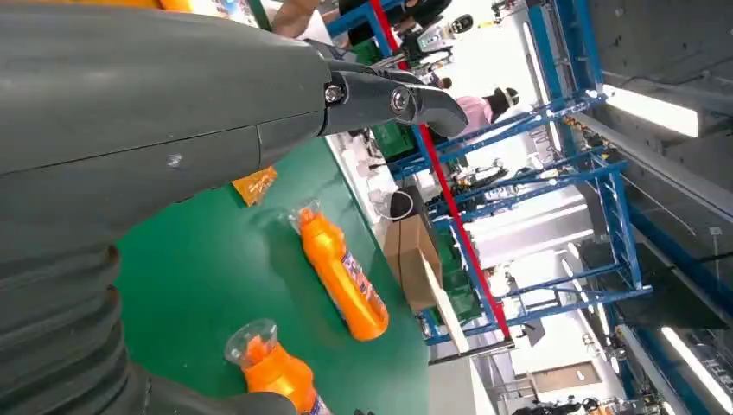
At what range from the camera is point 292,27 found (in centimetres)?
85.8

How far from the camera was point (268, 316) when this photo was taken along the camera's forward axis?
0.500 m

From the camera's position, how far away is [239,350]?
40.5 centimetres
